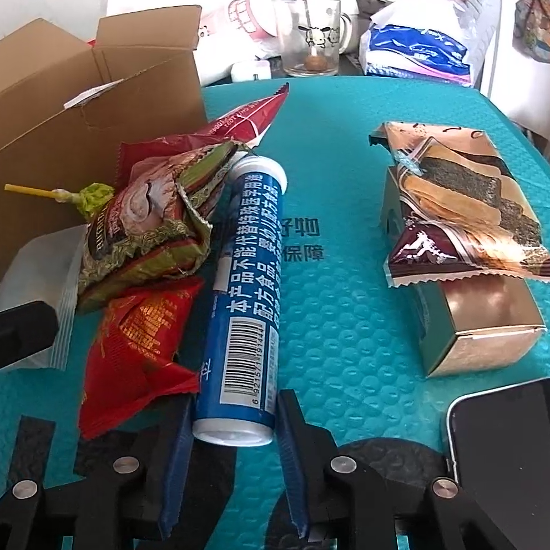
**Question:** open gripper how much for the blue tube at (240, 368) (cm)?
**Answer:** 2.5 centimetres.

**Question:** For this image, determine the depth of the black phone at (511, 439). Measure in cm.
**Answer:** 9.5 centimetres.

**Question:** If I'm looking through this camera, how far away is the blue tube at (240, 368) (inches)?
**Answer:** 4.4 inches.

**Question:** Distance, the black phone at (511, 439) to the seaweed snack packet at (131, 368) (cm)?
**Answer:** 15.2 centimetres.

